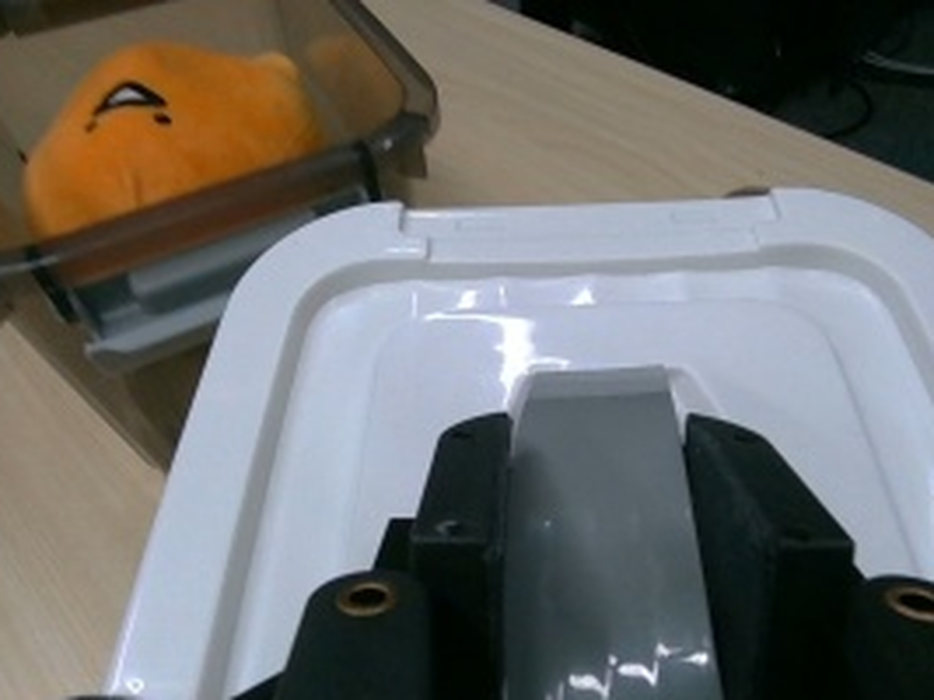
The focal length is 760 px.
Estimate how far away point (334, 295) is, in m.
0.18
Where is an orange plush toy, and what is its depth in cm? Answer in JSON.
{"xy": [183, 113], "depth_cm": 29.0}
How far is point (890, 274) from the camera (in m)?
0.17
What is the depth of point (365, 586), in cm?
6.9
